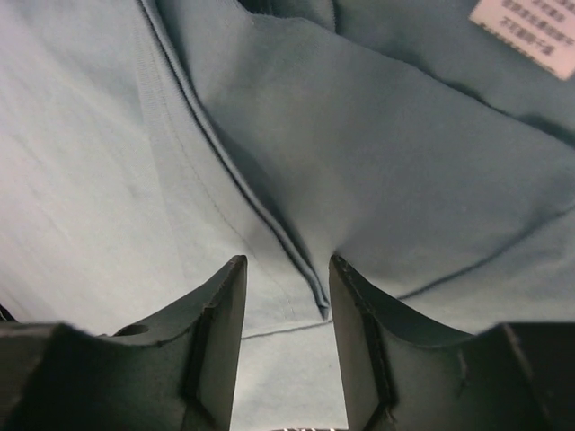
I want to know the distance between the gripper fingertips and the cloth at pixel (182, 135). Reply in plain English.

It measures 7.2 centimetres.

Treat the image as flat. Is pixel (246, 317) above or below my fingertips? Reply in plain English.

Pixel (246, 317) appears below the fingertips in the image.

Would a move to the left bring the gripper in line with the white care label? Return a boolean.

False

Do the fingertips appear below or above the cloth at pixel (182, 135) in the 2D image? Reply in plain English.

The fingertips appear below the cloth at pixel (182, 135) in the 2D image.

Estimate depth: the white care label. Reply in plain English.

The depth is 7.3 centimetres.

